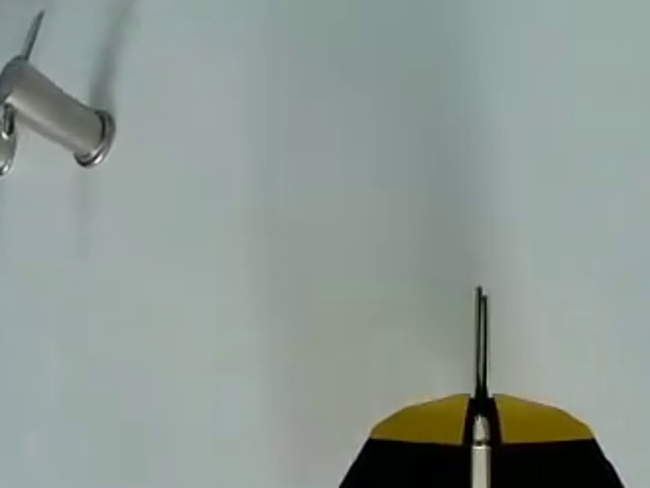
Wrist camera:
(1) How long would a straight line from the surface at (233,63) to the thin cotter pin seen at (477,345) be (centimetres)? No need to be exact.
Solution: 15 cm
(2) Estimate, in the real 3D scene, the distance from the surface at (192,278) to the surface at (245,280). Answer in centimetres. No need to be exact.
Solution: 2 cm
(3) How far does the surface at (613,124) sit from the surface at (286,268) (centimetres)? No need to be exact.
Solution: 14 cm
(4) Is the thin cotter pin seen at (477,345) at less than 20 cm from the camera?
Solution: yes
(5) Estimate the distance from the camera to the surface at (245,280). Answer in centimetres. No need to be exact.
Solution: 15 cm
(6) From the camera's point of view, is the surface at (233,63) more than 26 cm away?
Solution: no
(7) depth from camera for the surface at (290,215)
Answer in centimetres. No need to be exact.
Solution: 15 cm
